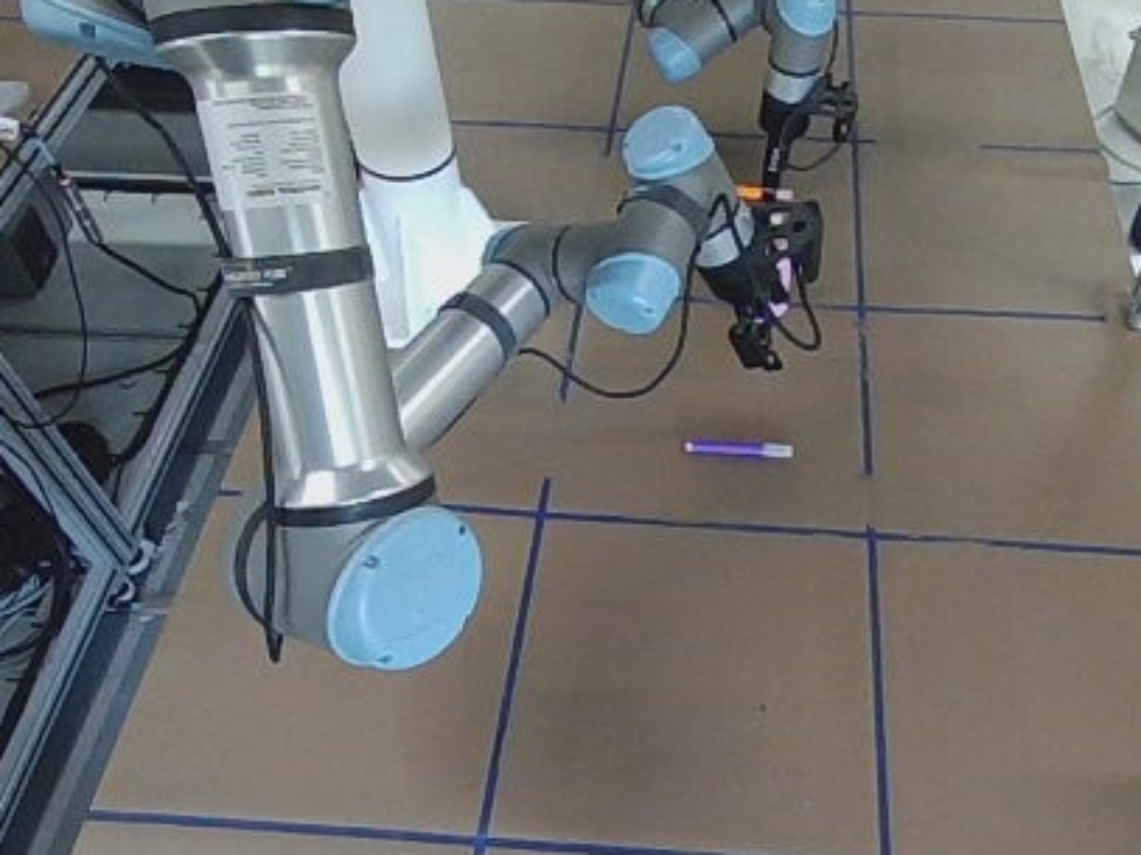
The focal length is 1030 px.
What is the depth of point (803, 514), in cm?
125.7
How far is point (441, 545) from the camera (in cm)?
71.2
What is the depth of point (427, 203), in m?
1.313
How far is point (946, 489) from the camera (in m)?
1.281
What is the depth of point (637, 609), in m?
1.179
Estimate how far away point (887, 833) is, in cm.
102.9
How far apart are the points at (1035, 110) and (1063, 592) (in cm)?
99.8
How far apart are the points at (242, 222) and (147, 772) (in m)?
0.667
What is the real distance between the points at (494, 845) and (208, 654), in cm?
40.1
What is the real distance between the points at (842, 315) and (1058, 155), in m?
0.538
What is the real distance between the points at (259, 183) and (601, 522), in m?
0.679
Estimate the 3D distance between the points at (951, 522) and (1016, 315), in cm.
39.2
